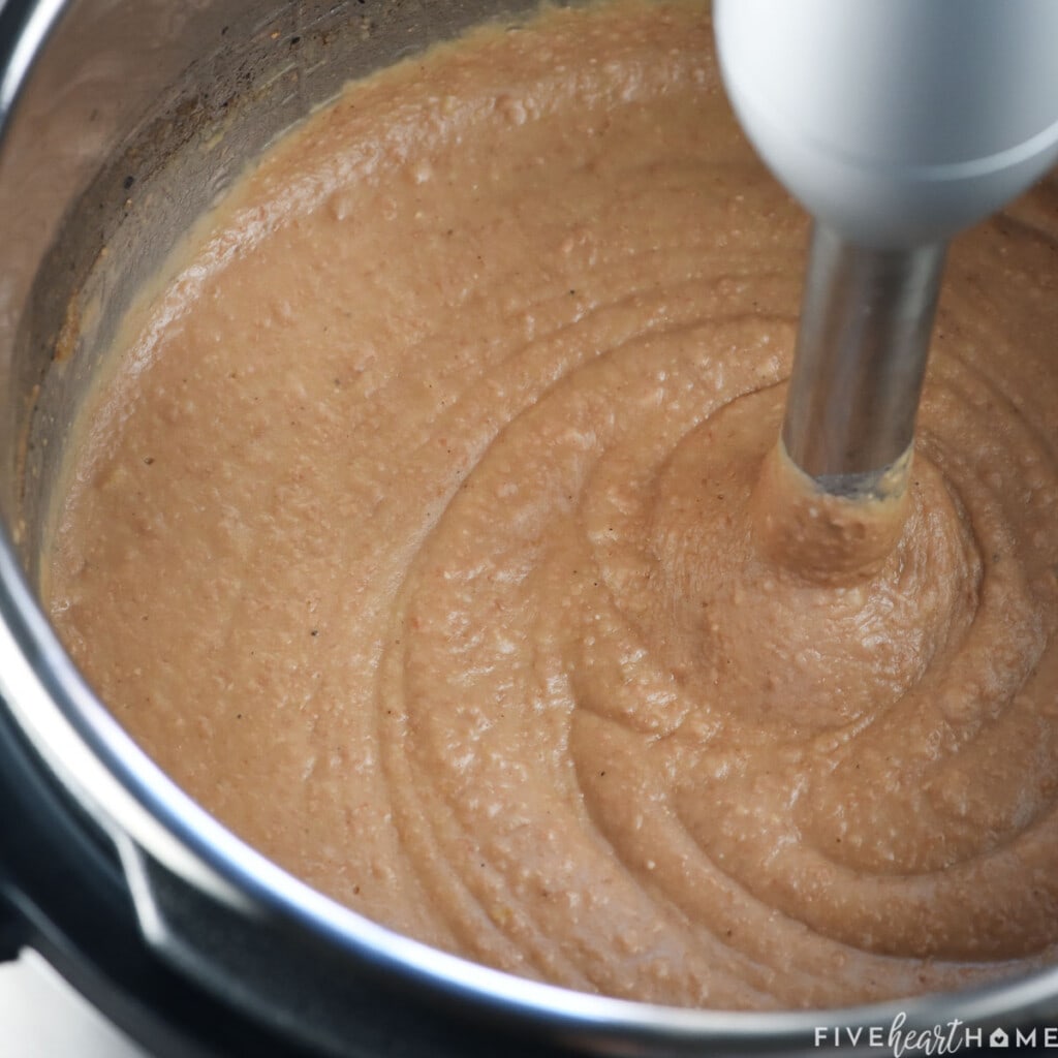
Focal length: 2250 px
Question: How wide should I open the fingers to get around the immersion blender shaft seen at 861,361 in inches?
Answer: About 1.1 in.

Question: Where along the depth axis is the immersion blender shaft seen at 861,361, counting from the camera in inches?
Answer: The camera is 18.7 in from the immersion blender shaft seen at 861,361.

